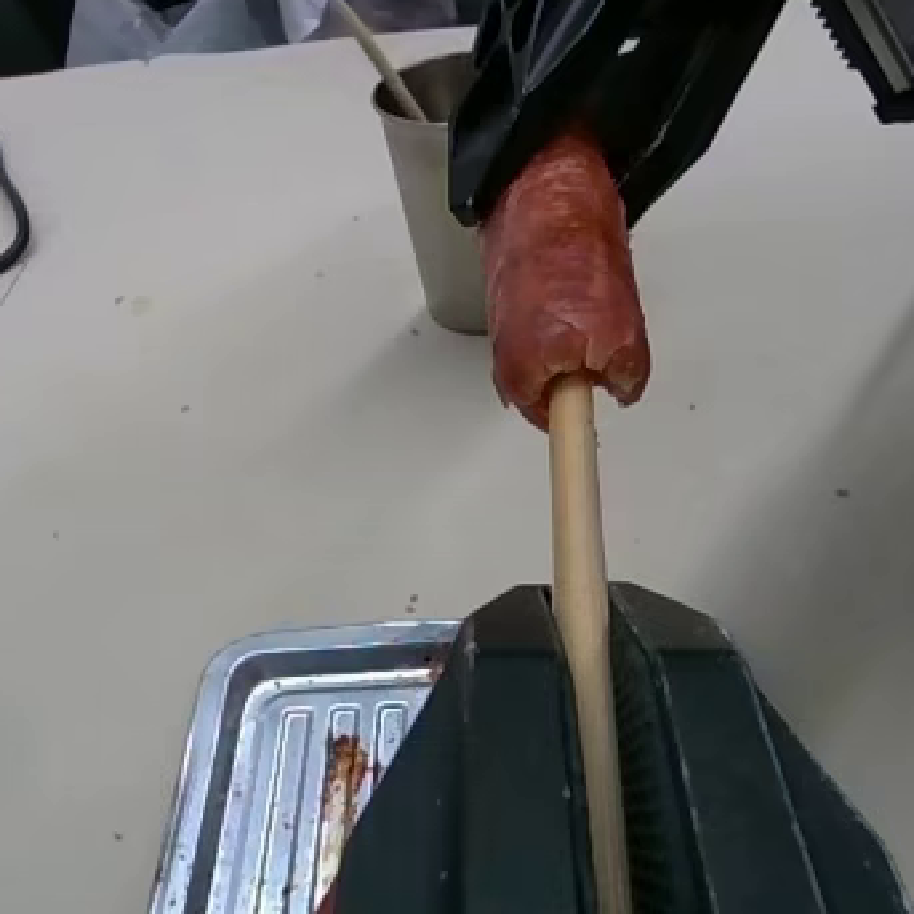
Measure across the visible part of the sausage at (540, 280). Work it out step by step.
True size ~ 1.8 cm
Edges: (489, 290), (630, 265)
Size in the image = sqrt((630 - 489)**2 + (290 - 265)**2) = 143 px
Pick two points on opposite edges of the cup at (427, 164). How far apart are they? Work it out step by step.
True size ~ 9.2 cm
Edges: (422, 61), (435, 322)
Size in the image = sqrt((435 - 422)**2 + (322 - 61)**2) = 261 px
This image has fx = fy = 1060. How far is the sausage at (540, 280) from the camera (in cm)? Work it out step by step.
Depth = focal length * true size / size in the image = 1060 * 1.8 / 143 = 13.3 cm
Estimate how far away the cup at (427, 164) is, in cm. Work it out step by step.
Depth = focal length * true size / size in the image = 1060 * 9.2 / 261 = 37.4 cm
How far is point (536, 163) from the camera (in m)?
0.149
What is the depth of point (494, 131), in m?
0.154
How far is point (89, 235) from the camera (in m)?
0.480
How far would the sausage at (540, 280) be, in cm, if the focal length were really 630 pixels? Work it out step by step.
Depth = focal length * true size / size in the image = 630 * 1.8 / 143 = 7.9 cm
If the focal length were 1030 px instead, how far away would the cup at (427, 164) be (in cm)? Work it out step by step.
Depth = focal length * true size / size in the image = 1030 * 9.2 / 261 = 36.3 cm
